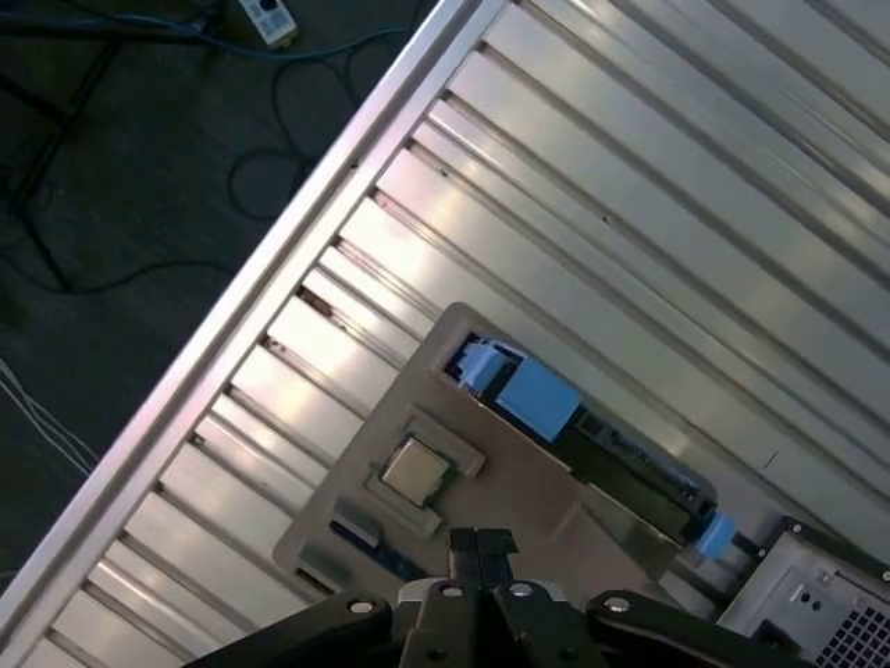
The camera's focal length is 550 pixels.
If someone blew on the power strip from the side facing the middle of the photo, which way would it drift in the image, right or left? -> Left.
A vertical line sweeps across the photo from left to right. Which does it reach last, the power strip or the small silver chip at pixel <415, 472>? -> The small silver chip.
